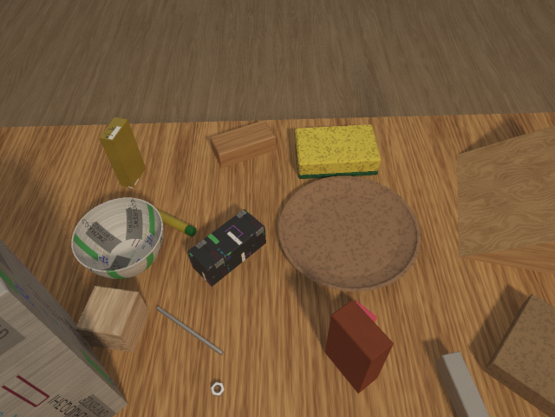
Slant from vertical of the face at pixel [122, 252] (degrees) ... 90°
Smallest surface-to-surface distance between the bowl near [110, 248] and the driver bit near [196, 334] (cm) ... 3.5 cm
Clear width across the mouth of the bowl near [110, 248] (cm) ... 8.1 cm
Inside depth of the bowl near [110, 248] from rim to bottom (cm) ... 4.3 cm
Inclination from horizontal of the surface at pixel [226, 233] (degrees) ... 0°
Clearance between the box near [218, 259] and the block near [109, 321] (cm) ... 5.7 cm
